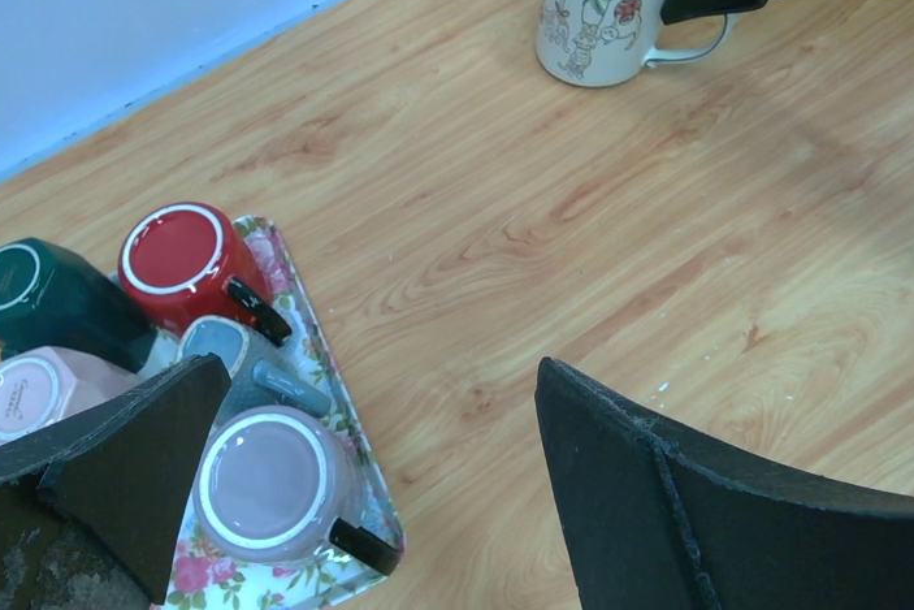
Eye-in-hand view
The mug at pixel column 281, row 485 lies at roughly 30 cm from the camera.
In the gripper's forward direction, the gap from the tips to the handle at pixel column 273, row 379 measures 10 cm.
To be in line with the handle at pixel column 273, row 379, the fingertips should slide 6 cm to the left.
From the fingertips, the distance to the floral tray at pixel column 216, row 583 comes to 29 cm.
The left/right displacement of the mug at pixel column 281, row 485 relative to the tool tip is 5 cm to the left.
